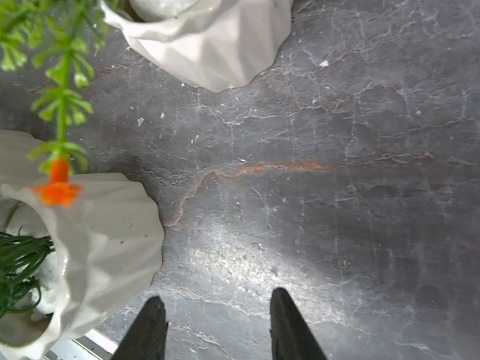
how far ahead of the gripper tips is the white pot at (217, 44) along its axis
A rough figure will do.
Around 3 inches
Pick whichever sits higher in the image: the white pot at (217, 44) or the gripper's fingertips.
The white pot at (217, 44)
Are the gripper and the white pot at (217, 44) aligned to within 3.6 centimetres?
Nope
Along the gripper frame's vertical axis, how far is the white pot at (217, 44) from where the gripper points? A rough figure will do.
3 inches up
